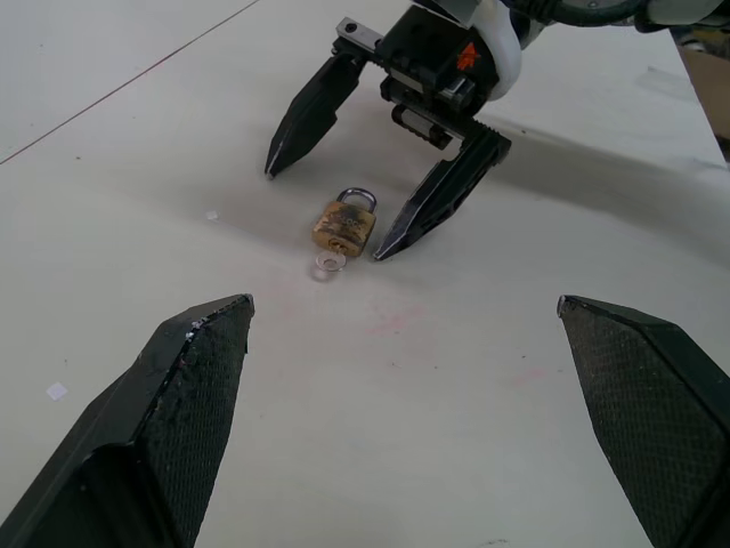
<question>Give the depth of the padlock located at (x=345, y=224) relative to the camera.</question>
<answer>19.9 cm</answer>
